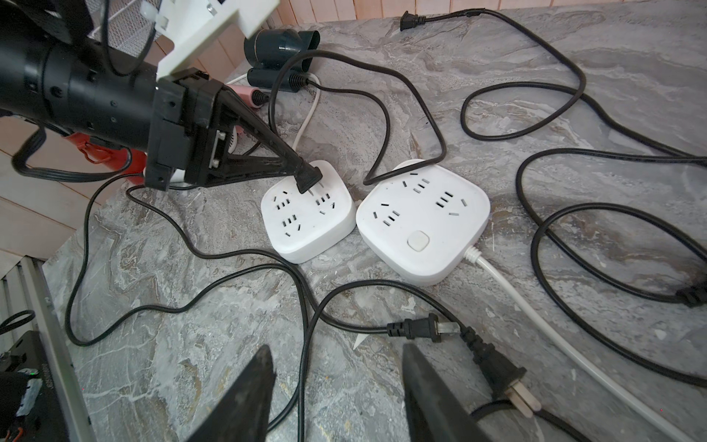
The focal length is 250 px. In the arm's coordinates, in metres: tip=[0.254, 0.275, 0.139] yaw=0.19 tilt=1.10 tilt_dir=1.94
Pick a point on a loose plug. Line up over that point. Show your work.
Loose plug: at (415, 329)
Going straight down, the gripper lands at: (393, 380)
Error right in the picture ≈ 0.023 m
Error up in the picture ≈ 0.030 m
Picture right, in the arm's axes = (cos(yaw), sin(yaw)) = (cos(0.19), sin(0.19)) = (0.982, 0.189)
Picture up, in the arm's axes = (-sin(yaw), cos(yaw)) = (-0.189, 0.982)
Move = error right * picture right + error up * picture up = 0.023 * (0.982, 0.189) + 0.030 * (-0.189, 0.982) = (0.017, 0.034) m
Goal = tip + move = (0.254, 0.275) + (0.017, 0.034) = (0.271, 0.309) m
Distance to move = sqrt(0.017^2 + 0.034^2) = 0.038 m
Lined up already (within 0.02 m)? 0.038 >= 0.02, so no
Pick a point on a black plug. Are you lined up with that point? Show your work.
Black plug: at (307, 181)
Going straight down, the gripper lands at: (393, 380)
Error right in the picture ≈ -0.056 m
Error up in the picture ≈ 0.150 m
Picture right, in the arm's axes = (cos(yaw), sin(yaw)) = (cos(0.19), sin(0.19)) = (0.982, 0.189)
Picture up, in the arm's axes = (-sin(yaw), cos(yaw)) = (-0.189, 0.982)
Move = error right * picture right + error up * picture up = -0.056 * (0.982, 0.189) + 0.150 * (-0.189, 0.982) = (-0.083, 0.137) m
Goal = tip + move = (0.254, 0.275) + (-0.083, 0.137) = (0.171, 0.412) m
Distance to move = sqrt((-0.083)^2 + 0.137^2) = 0.160 m
Lined up (within 0.02 m)? 0.160 >= 0.02, so no
